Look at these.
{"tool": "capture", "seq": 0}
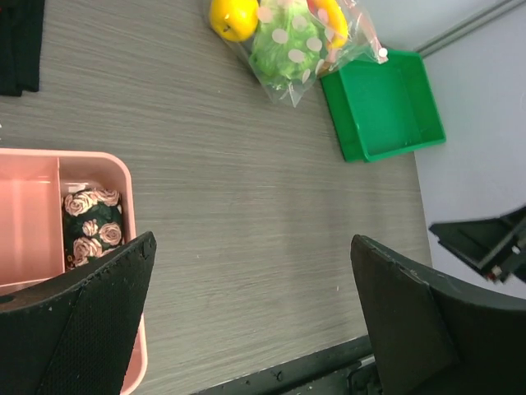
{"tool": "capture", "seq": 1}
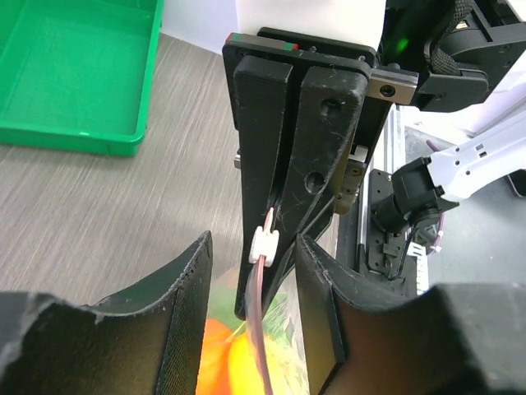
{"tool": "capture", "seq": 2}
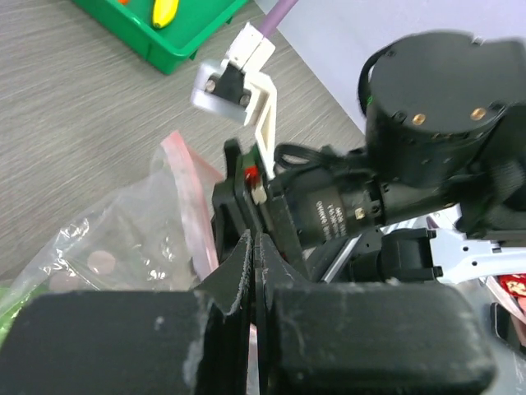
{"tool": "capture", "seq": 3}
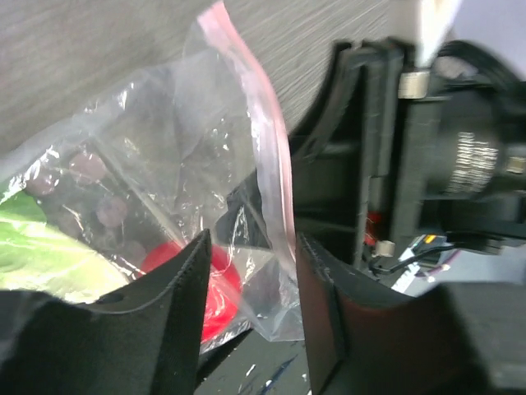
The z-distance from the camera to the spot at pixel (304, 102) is 36 cm.
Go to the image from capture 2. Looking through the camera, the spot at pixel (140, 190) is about 40 cm away.
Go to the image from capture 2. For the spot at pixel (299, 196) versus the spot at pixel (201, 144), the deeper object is the spot at pixel (201, 144).
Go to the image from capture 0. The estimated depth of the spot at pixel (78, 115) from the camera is 39 cm.
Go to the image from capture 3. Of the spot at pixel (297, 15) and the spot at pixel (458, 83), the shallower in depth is the spot at pixel (458, 83).
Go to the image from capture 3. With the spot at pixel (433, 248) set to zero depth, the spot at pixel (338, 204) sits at -23 cm.
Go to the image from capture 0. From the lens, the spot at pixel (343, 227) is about 64 cm away.
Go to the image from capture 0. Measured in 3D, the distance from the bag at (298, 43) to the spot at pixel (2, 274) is 49 cm.
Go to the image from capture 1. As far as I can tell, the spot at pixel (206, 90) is 59 cm from the camera.
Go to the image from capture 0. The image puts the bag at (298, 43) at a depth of 51 cm.
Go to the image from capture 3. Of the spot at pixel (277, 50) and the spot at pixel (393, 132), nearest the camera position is the spot at pixel (393, 132).
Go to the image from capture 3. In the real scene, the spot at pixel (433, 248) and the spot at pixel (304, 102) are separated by 24 cm, point to point.
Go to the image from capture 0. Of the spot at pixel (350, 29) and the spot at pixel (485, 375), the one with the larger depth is the spot at pixel (350, 29).
